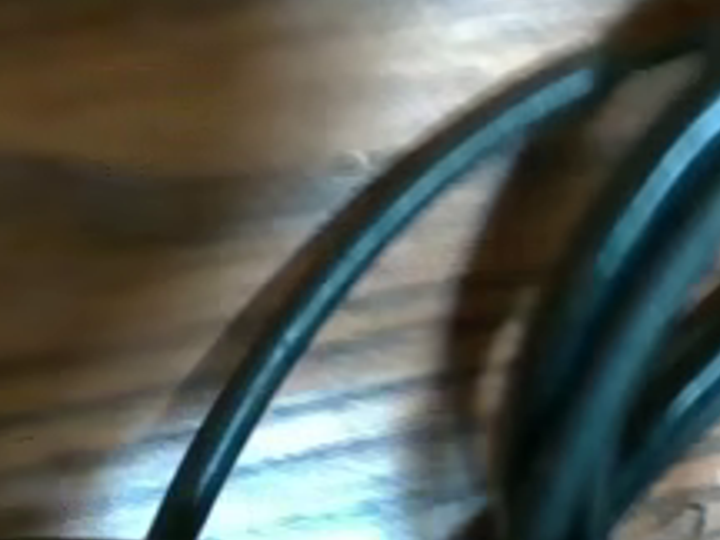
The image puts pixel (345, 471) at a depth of 90 millimeters.
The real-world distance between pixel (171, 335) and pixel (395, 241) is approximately 18 millimeters.
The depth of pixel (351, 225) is 82 millimeters.
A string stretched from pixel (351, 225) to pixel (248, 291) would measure 9 millimeters.
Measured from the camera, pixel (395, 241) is 83 millimeters away.
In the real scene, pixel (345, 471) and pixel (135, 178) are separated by 30 millimeters, point to point.
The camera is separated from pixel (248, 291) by 83 millimeters.
